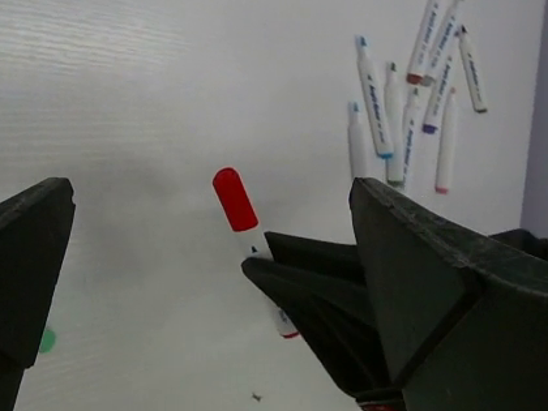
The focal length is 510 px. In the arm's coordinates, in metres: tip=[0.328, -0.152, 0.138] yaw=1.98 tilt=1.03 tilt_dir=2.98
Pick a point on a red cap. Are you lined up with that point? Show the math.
Red cap: at (228, 184)
Where the gripper would land if lowered vertically: (40, 147)
Gap right in the image ≈ 0.053 m
Gap up in the image ≈ -0.014 m
Image right, in the arm's axes = (cos(yaw), sin(yaw)) = (cos(1.98), sin(1.98)) = (-0.398, 0.917)
Image up, in the arm's axes = (-sin(yaw), cos(yaw)) = (-0.917, -0.398)
Move = gap right × image right + gap up × image up = 0.053 × (-0.398, 0.917) + (-0.014) × (-0.917, -0.398) = (-0.008, 0.054) m
New position = tip + move = (0.328, -0.152) + (-0.008, 0.054) = (0.320, -0.098) m
Distance to move = √((-0.008)² + 0.054²) = 0.055 m
Lined up (within 0.02 m)? 0.055 ≥ 0.02, so no
